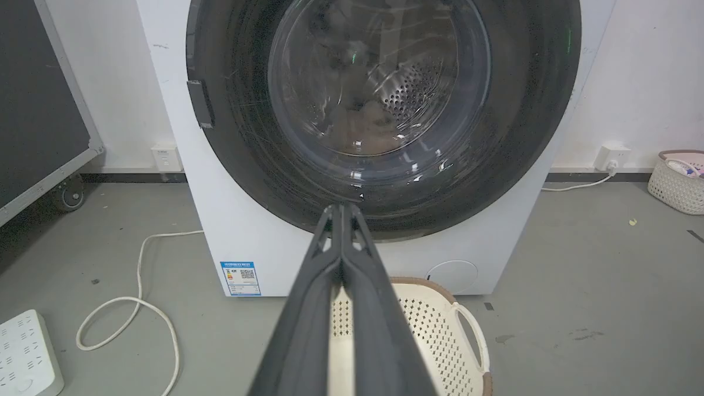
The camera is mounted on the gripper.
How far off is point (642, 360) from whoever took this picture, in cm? 56.8 cm
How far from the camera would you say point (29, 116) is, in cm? 74.8 cm
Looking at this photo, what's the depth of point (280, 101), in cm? 43.1 cm
